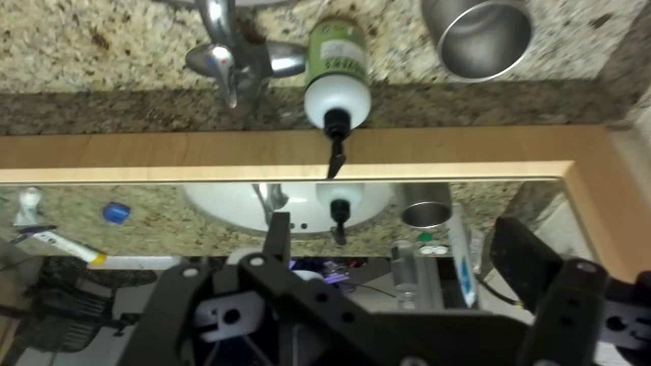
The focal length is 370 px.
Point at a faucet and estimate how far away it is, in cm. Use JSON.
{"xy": [224, 56], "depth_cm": 32.8}
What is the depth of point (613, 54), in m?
0.453
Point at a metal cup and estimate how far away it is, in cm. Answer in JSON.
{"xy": [486, 40], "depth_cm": 40.9}
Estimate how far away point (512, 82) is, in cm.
49.2
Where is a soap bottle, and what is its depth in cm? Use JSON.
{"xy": [337, 77], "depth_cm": 35.9}
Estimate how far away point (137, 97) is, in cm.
50.8
